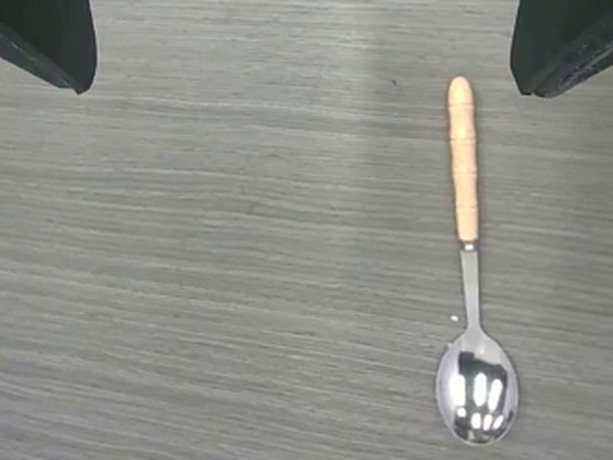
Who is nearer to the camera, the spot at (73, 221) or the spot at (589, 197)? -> the spot at (589, 197)
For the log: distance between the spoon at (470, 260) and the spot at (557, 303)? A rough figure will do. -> ~0.04 m
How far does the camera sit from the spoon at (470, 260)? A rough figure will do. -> ~0.35 m
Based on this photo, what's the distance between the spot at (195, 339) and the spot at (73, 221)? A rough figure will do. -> ~0.09 m
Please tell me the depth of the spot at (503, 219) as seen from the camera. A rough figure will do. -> ~0.34 m
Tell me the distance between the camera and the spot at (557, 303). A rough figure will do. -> ~0.35 m
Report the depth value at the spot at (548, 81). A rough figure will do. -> ~0.13 m
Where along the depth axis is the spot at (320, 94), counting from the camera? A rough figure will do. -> ~0.35 m
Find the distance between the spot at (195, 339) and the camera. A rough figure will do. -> ~0.40 m
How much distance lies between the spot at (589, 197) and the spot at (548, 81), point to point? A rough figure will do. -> ~0.22 m
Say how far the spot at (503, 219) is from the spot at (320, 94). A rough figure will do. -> ~0.11 m
